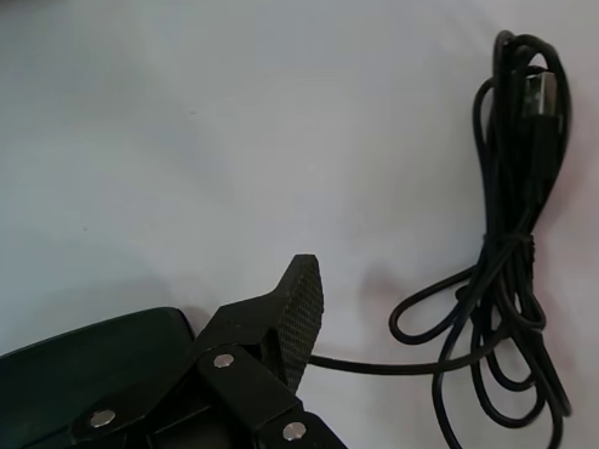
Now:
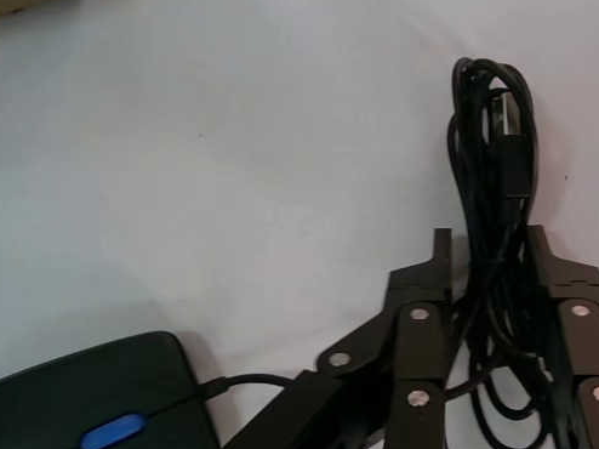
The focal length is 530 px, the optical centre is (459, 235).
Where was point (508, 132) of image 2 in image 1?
moved
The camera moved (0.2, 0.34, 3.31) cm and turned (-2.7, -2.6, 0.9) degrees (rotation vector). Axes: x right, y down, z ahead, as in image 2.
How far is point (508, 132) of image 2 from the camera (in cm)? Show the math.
Match in image 1: it moved, so can't triangulate
Depth ≈ 16.7 cm
